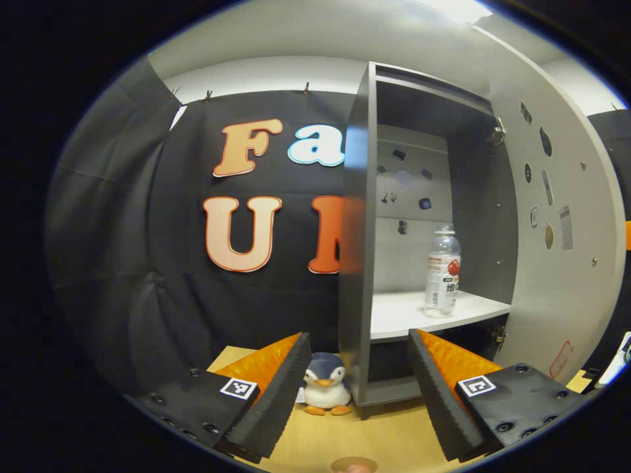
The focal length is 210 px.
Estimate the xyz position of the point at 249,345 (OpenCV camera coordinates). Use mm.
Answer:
(-296, 499, 735)

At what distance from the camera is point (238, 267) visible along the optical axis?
742 mm

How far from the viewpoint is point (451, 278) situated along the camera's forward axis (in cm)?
31.8

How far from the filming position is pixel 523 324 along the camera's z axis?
0.232 m

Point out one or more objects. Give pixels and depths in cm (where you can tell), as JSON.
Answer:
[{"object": "wooden table", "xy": [384, 441]}, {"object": "toy penguin", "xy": [327, 393], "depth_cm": 36.0}, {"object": "open cabinet", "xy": [357, 230]}, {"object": "white shelf", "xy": [410, 314], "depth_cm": 36.0}, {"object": "clear bottle", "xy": [443, 269]}, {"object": "cabinet door", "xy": [562, 217]}]

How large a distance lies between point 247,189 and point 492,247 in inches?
33.05

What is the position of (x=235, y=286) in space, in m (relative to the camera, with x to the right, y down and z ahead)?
(-0.309, 0.210, 0.738)

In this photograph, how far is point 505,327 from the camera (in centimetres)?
28.4

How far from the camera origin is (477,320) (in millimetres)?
283

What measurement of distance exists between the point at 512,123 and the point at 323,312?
90.8 centimetres

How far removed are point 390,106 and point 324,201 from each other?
16.78 inches

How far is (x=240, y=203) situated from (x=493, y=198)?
0.834m

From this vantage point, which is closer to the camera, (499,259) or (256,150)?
(499,259)

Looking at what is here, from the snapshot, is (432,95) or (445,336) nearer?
(432,95)

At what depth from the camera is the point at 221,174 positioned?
776mm

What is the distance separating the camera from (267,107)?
32.11 inches

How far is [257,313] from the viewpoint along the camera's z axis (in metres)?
0.733

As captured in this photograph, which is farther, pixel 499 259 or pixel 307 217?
pixel 307 217
